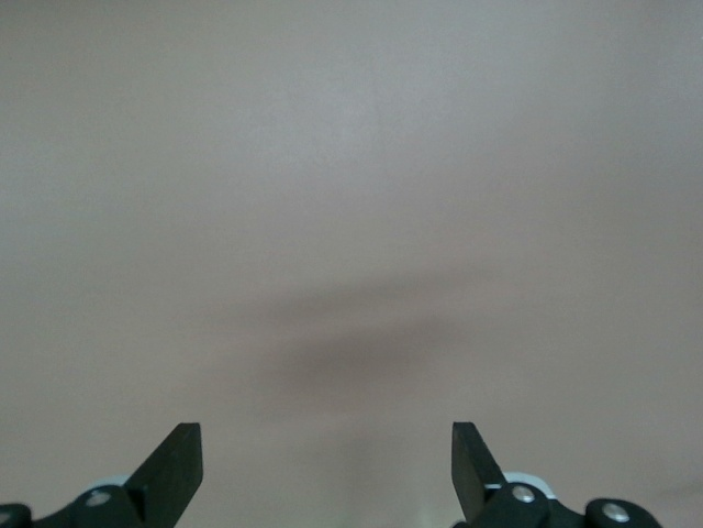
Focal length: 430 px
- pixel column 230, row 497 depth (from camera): 0.641 m
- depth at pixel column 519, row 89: 0.534 m
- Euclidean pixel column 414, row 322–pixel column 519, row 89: 0.330 m
